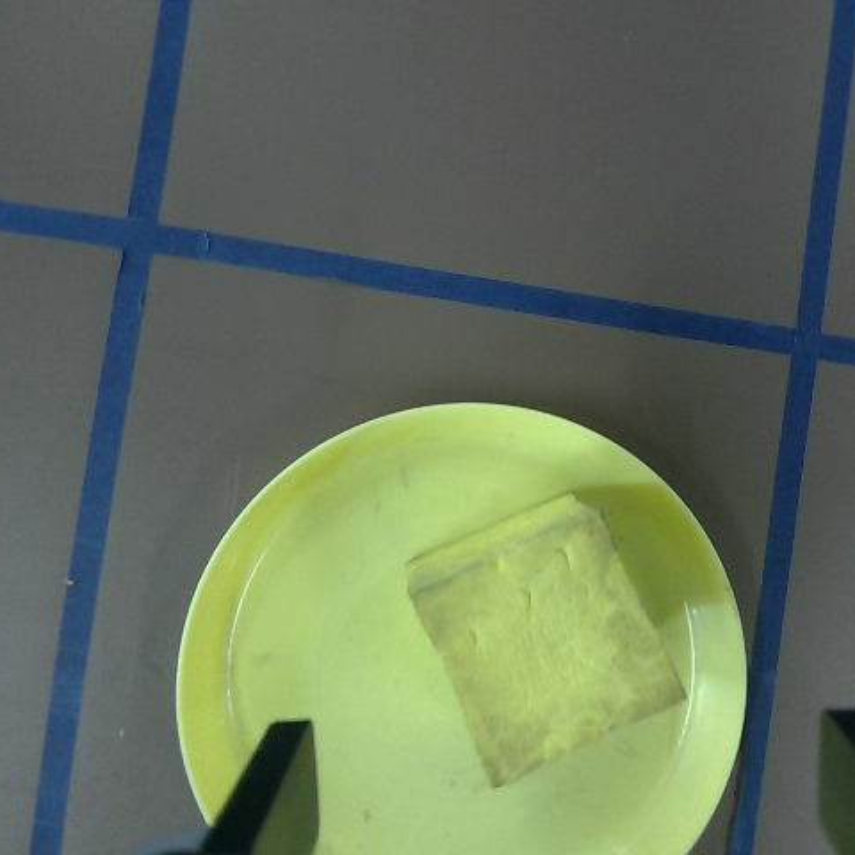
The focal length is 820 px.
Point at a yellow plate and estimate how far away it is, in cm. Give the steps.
Position in the image: (303, 627)
Opposite edges: (184, 629), (740, 629)
Size in pixels = 740 - 184 = 556 px
Real size: about 18.3 cm
Depth = focal length * real size / size in pixels = 820 * 18.3 / 556 = 27.0 cm
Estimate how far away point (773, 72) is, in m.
0.302
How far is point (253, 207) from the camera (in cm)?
28.1
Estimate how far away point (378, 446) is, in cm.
27.4
